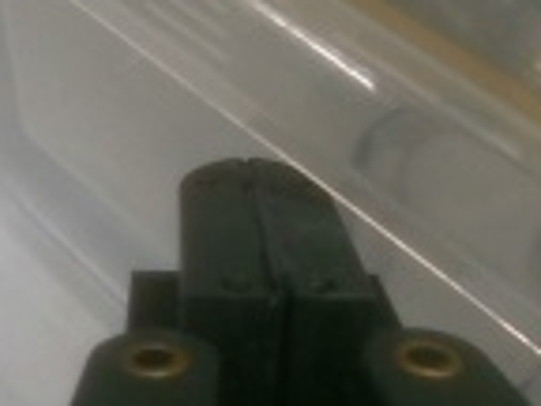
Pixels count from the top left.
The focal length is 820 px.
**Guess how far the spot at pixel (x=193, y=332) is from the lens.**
7.8 cm

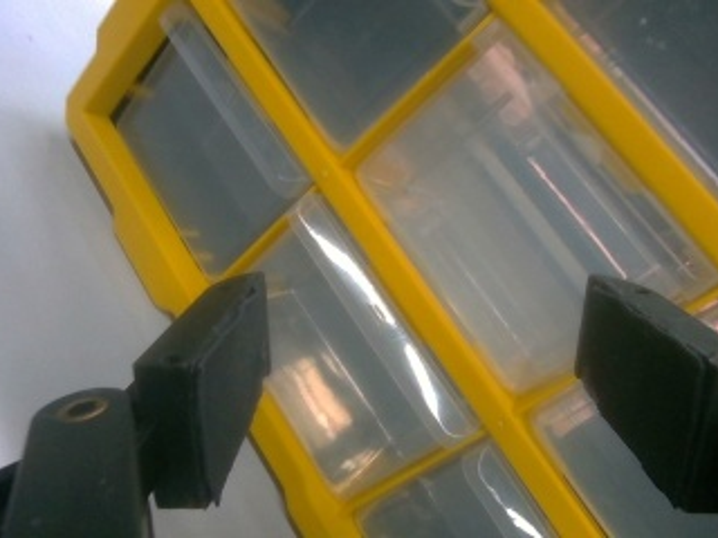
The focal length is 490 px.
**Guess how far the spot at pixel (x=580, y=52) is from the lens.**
16.0 cm

